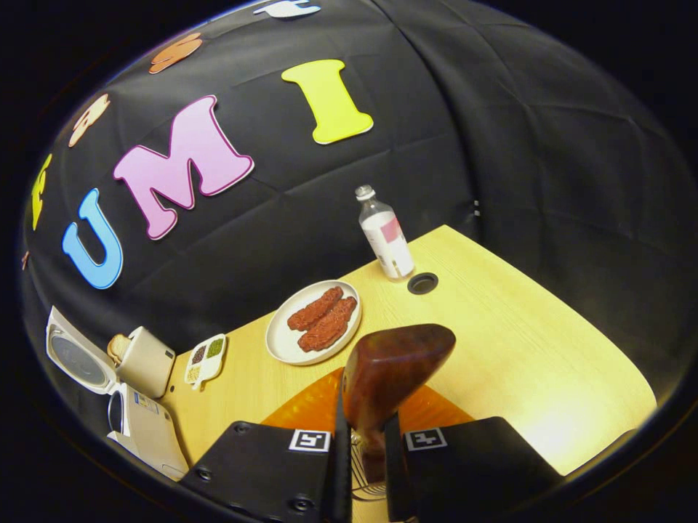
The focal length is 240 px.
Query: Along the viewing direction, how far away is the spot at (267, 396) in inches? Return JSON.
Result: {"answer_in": 12.2}
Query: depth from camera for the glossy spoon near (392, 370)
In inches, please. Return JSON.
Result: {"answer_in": 2.3}
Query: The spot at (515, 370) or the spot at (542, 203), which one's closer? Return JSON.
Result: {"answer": "spot at (515, 370)"}
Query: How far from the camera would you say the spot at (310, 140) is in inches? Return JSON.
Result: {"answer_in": 20.9}
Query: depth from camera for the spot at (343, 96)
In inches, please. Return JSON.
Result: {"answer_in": 19.6}
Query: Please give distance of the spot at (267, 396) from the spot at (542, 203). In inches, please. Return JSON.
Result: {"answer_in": 33.8}
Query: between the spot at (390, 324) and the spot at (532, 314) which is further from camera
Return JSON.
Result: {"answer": "spot at (390, 324)"}
